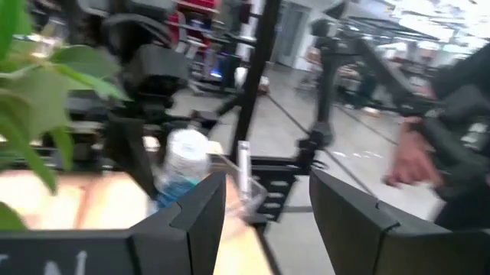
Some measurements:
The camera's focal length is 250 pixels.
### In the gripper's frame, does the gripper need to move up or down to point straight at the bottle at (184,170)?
down

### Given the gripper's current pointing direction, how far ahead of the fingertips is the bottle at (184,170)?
88 mm

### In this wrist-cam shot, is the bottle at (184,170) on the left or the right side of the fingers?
left

